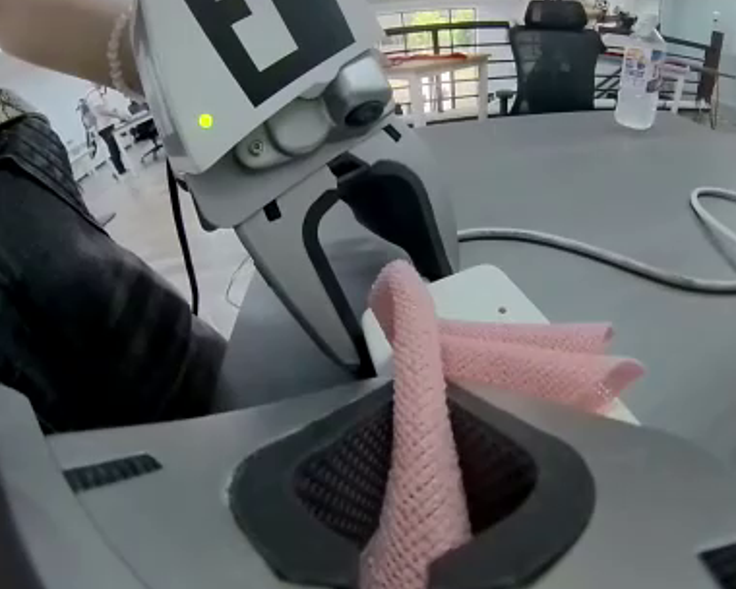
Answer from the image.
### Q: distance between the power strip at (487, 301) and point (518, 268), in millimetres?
~69 mm.

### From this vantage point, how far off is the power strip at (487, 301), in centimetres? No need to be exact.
~14 cm.

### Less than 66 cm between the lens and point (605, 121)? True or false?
True.

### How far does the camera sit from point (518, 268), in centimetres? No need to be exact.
~19 cm.

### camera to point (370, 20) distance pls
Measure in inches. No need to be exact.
~3 in.

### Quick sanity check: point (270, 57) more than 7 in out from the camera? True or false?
False.

